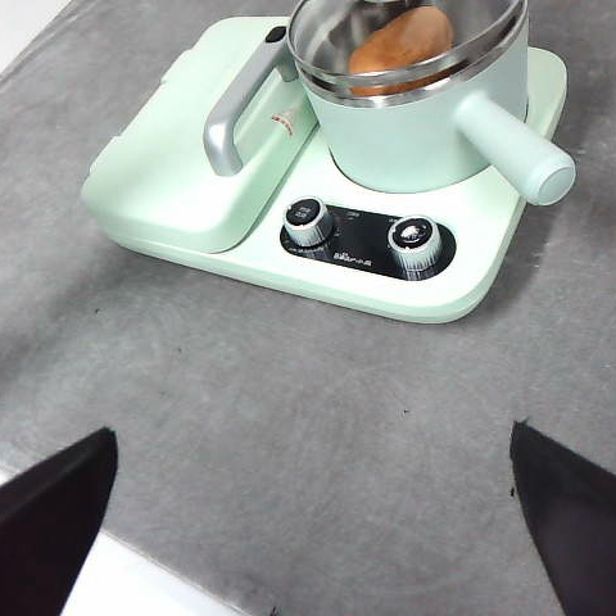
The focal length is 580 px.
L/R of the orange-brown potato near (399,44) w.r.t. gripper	Right.
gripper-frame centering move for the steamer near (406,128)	Right by 59 mm and up by 44 mm.
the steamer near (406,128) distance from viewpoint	372 mm.
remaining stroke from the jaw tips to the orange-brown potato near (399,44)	319 mm.
